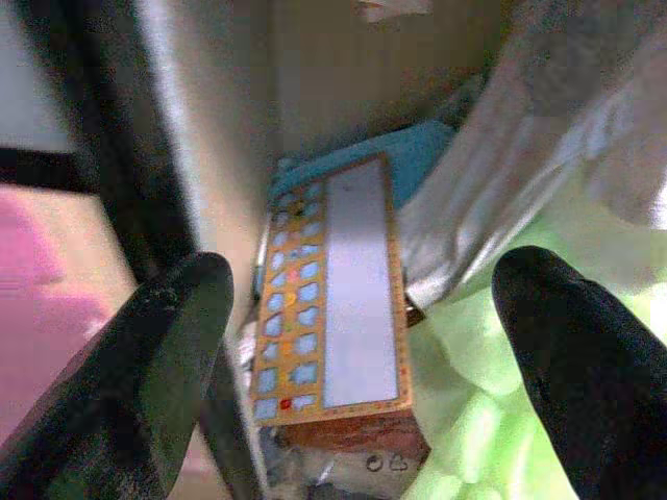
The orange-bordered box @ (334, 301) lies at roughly 514 mm from the camera.
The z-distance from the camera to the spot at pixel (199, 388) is 84 mm.
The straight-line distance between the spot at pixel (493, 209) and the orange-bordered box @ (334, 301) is 213 mm.
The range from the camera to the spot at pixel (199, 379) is 84 mm.
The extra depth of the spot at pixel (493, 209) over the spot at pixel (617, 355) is 350 mm.
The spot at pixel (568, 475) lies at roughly 71 mm from the camera.
